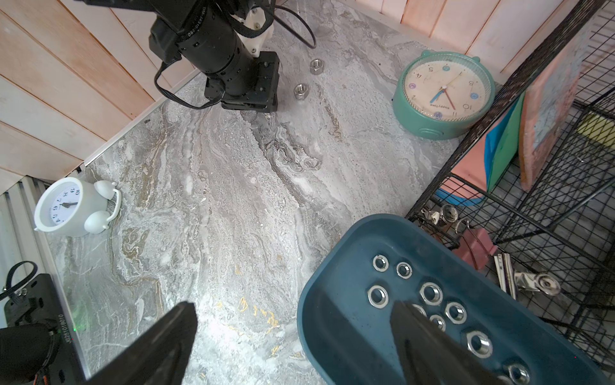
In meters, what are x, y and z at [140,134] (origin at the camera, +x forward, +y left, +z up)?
(0.417, 0.301, 0.100)

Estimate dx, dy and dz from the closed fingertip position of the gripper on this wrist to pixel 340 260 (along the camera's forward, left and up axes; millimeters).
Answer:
(186, -58, -35)

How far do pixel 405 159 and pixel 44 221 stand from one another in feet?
1.85

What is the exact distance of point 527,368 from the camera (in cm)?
22.2

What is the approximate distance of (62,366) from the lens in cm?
28.3

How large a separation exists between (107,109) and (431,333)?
0.59 m

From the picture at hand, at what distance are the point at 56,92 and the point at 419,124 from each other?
596 mm

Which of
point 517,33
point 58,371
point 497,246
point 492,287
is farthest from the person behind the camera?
point 517,33

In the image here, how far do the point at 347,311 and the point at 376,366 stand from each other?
0.193 feet

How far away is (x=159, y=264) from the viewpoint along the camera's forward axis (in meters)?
0.33

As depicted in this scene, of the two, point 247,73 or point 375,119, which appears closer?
point 247,73

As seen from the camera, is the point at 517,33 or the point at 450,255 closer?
the point at 450,255

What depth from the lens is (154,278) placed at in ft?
1.04

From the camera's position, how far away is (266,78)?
0.943 ft

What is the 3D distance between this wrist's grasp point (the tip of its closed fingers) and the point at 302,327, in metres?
0.14

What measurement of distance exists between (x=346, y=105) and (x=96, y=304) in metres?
0.48

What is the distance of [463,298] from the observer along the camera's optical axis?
0.25 meters

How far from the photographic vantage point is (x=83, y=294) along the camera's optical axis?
1.073 feet

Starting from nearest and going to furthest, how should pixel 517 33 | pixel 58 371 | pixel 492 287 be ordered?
1. pixel 492 287
2. pixel 58 371
3. pixel 517 33

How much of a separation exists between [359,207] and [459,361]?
25.4 cm

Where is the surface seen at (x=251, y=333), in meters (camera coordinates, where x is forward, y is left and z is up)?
(0.276, 0.056, -0.172)

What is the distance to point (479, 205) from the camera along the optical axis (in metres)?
0.28

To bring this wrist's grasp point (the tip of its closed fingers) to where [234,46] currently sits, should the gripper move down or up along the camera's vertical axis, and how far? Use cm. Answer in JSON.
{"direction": "up", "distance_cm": 19.7}

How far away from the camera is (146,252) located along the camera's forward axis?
1.095 ft

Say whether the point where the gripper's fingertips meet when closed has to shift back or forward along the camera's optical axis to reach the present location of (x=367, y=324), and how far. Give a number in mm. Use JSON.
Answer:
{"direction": "forward", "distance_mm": 163}

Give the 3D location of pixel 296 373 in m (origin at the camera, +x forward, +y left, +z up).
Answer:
(0.255, -0.001, -0.203)

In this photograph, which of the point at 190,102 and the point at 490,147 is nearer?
the point at 490,147
